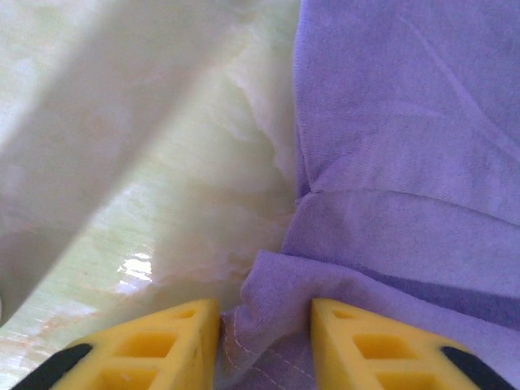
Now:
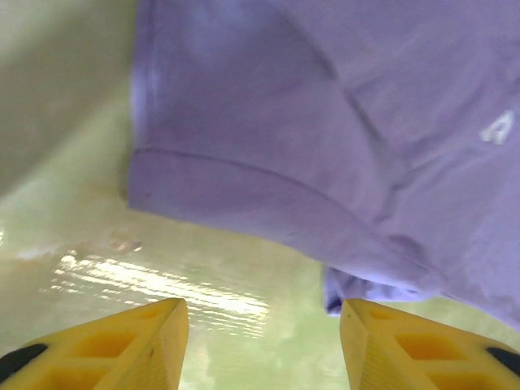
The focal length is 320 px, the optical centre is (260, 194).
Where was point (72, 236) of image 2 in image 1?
[179, 262]
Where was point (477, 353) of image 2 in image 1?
on the gripper
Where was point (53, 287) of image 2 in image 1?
hidden
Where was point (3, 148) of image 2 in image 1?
[93, 146]
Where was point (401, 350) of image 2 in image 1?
on the gripper
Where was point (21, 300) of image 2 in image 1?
hidden
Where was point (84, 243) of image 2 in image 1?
[195, 271]
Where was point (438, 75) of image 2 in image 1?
out of view
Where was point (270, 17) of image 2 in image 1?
out of view
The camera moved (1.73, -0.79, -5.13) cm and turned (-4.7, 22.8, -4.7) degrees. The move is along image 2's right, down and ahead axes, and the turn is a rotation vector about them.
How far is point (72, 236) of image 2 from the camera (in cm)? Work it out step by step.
Match in image 1: (179, 262)
Lens distortion: small
Without the rotation = (179, 262) rotated by (4.7, -22.8, 4.7) degrees = (16, 232)
Disparity in x = 16 - 72 = -56 px
Pixels from centre = 16 - 260 = -244 px
Depth = (focal length · move right - pixels from centre · move ahead) / disparity = (320 · 1.73 - (-244) · (-5.13)) / (-56) = (553.6 - 1251.72) / (-56) = -698.12 / (-56) = 12.5 cm
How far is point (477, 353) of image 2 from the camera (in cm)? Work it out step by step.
Match in image 1: it moves with the camera, so can't triangulate
Estimated depth ≈ 6.1 cm
